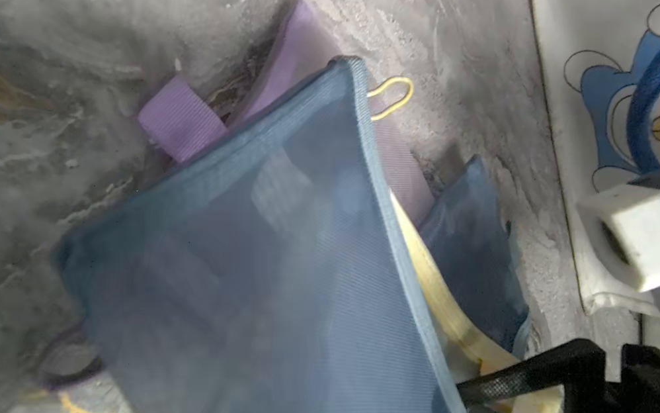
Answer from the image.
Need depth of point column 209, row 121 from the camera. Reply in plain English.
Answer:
From where the picture was taken, point column 209, row 121 is about 138 millimeters away.
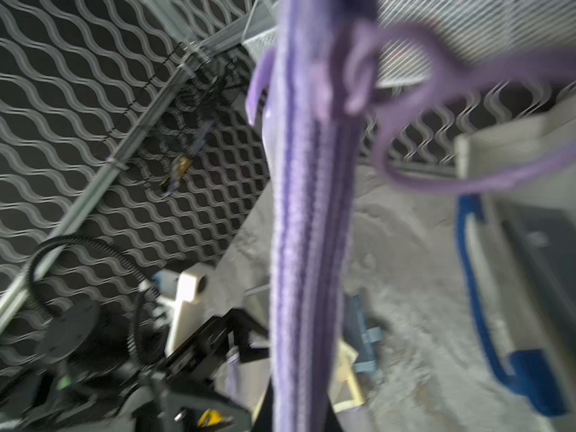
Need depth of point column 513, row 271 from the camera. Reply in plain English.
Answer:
From where the picture was taken, point column 513, row 271 is about 227 millimeters away.
